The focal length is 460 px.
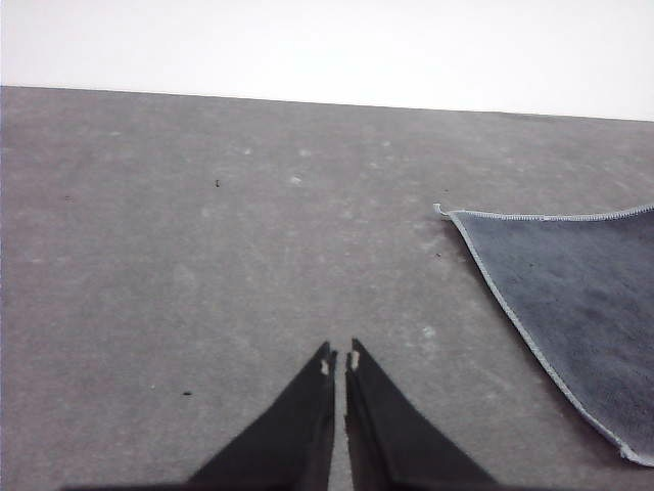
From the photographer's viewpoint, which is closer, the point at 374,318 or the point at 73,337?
the point at 73,337

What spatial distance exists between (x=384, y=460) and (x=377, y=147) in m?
0.54

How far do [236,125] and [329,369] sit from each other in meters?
0.53

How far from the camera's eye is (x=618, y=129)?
77.3 centimetres

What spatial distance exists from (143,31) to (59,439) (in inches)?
22.12

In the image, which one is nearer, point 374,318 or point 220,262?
point 374,318

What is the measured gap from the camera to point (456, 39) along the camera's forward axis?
69.4 cm

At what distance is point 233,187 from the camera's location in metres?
0.45

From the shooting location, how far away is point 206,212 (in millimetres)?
403

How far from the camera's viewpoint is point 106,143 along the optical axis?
0.50m

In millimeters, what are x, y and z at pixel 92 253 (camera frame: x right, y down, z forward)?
(-179, 6, 338)

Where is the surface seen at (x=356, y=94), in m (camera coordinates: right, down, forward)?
(0.025, -0.232, 0.718)

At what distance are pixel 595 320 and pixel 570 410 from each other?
0.09m

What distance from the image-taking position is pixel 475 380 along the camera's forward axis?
0.28 meters

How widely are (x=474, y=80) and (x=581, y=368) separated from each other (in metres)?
0.56

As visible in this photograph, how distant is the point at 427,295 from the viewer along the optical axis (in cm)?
34.0

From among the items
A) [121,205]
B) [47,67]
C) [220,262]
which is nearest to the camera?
[220,262]

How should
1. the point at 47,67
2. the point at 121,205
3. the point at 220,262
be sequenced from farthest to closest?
1. the point at 47,67
2. the point at 121,205
3. the point at 220,262

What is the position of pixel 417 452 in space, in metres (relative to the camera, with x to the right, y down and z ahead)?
(0.012, 0.034, 0.075)

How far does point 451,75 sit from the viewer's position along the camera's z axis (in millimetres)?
725

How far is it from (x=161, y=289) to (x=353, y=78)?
0.50m

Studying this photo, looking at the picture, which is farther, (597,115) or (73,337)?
(597,115)

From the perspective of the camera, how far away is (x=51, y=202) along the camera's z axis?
0.39 m
